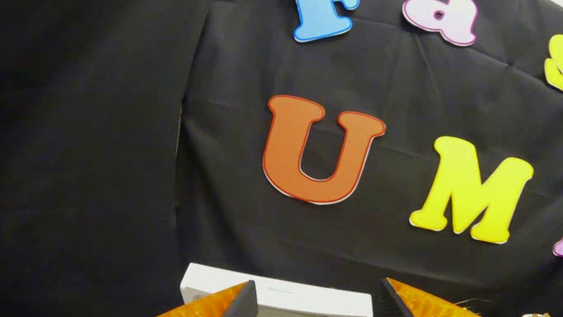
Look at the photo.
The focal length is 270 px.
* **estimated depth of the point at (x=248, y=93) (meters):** 0.733
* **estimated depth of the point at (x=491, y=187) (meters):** 0.541
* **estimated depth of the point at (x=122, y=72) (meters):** 0.561
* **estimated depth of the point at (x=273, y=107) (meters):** 0.719
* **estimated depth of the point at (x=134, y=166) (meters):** 0.667
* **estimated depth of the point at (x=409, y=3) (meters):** 0.556
